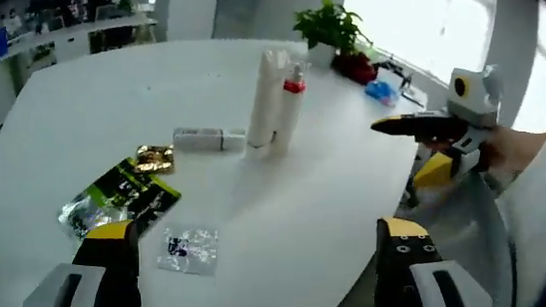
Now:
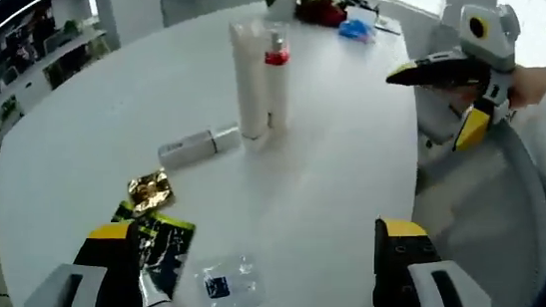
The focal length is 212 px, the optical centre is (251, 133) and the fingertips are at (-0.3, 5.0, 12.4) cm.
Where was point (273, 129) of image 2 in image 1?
[275, 145]
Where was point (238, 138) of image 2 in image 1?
[243, 144]
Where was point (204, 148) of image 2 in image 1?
[212, 142]
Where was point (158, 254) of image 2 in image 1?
[141, 207]
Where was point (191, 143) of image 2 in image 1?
[204, 134]
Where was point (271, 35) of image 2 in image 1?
[294, 67]
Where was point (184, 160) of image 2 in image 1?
[193, 146]
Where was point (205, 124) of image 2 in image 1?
[220, 126]
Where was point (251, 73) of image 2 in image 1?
[268, 94]
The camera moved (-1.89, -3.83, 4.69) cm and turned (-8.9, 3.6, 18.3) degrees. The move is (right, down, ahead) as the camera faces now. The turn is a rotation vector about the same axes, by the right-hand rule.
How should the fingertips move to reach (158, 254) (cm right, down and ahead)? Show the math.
In image 1: (141, 207)
Lens distortion: too large to triangulate
Depth ≈ 19.4 cm
Right of the camera ≈ -10.6 cm
Down from the camera ≈ 13.8 cm
From the fingertips = (right, down, depth) - fingertips = (-10.6, 13.8, 19.4) - (-0.3, 5.0, 12.4) = (-10.3, 8.8, 7.0) cm
If I closed now, would that point be between the fingertips? no
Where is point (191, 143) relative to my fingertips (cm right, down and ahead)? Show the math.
In image 1: (204, 134)
Lens distortion: small
Corrected for the turn = (204, 134) rotated by (8.9, -3.6, -18.3) degrees = (187, 118)
Disparity in y = 118 - 143 = -25 px
Pixels from centre = 118 - 133 = -15 px
Depth = (focal length · move down - pixels from centre · move ahead) / disparity = (212 · (-3.83) - (-15) · 4.69) / (-25) = (-811.96 - (-70.35)) / (-25) = -741.61 / (-25) = 29.7 cm
Right of the camera ≈ -8.7 cm
Down from the camera ≈ 1.4 cm
From the fingertips = (right, down, depth) - fingertips = (-8.7, 1.4, 29.7) - (-0.3, 5.0, 12.4) = (-8.4, -3.6, 17.3) cm
If I closed now, would that point be between the fingertips? no
